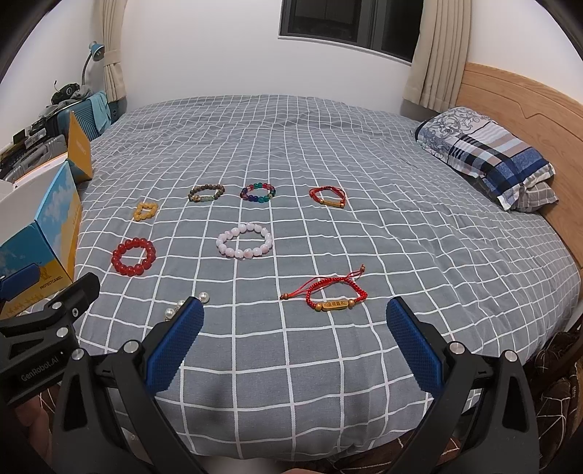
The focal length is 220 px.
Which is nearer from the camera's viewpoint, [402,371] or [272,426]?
[272,426]

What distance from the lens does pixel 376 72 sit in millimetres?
988

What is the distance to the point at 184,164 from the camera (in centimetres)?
49.3

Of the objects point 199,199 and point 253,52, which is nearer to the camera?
point 199,199

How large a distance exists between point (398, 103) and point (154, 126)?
1.374 metres

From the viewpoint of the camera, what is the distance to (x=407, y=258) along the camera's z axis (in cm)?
31.3

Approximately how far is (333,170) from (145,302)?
49.1 cm

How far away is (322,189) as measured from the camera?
0.436 m

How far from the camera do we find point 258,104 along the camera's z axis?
3.172 ft

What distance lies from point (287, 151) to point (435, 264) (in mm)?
493

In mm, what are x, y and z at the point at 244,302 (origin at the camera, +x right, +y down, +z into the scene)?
(-57, 70, 230)

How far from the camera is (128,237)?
0.285 metres

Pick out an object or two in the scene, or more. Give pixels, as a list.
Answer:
- wooden headboard (528, 106)

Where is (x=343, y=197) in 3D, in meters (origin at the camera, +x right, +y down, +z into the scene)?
(0.086, -0.077, 0.419)

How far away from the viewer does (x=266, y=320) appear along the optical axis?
0.213 m

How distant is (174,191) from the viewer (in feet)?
1.271

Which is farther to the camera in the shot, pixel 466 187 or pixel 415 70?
pixel 415 70

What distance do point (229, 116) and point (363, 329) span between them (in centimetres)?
99.5
